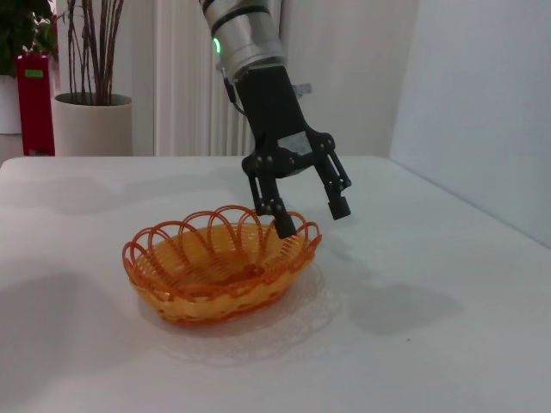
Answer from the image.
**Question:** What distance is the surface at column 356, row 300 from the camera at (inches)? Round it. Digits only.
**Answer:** 17

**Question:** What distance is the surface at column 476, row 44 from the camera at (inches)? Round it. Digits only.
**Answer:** 26

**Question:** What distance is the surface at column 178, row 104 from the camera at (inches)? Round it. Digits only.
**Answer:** 69

